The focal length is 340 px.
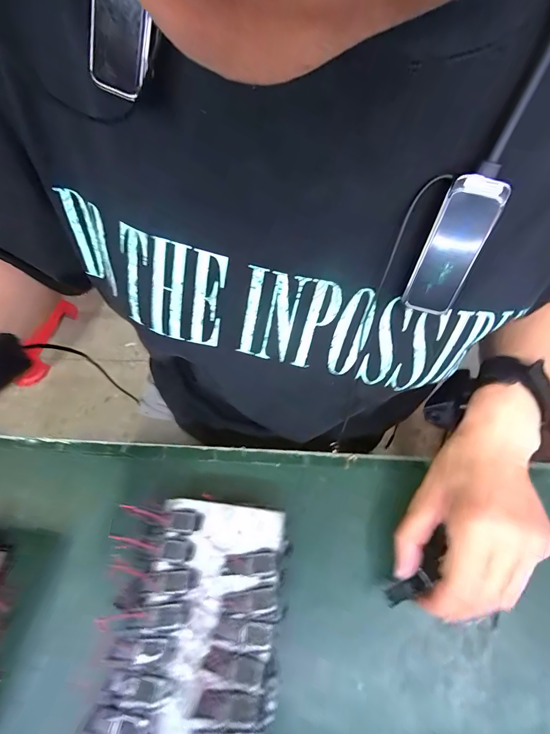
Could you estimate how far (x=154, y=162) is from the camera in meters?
0.170

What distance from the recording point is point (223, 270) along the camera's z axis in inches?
7.61

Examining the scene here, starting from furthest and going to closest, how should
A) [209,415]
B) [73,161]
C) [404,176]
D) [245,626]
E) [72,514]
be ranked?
1. [209,415]
2. [72,514]
3. [245,626]
4. [73,161]
5. [404,176]

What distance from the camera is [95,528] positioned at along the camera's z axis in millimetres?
300

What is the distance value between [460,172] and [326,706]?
1.102 ft

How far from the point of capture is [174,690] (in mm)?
198

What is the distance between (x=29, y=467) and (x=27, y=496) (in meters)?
0.026

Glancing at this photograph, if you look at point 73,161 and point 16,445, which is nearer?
point 73,161

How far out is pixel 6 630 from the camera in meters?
0.259

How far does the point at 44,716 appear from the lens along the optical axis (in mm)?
235

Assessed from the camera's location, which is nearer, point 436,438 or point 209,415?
point 209,415

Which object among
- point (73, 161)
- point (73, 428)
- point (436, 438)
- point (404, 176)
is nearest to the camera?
point (404, 176)

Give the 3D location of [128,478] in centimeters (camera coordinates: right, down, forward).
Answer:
(-13.6, 10.3, 31.7)

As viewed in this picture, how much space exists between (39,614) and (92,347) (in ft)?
3.119

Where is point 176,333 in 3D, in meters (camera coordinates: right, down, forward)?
(-0.064, -0.022, 0.219)

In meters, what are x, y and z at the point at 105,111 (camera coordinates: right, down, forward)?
(-0.083, -0.125, 0.166)

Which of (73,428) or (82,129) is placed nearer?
(82,129)

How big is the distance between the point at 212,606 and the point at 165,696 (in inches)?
1.90

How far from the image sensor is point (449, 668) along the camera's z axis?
0.794ft

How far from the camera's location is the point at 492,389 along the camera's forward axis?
27.3 centimetres

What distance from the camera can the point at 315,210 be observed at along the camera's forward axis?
0.168m

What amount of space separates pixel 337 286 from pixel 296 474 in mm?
187

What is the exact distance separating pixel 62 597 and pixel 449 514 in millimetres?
305
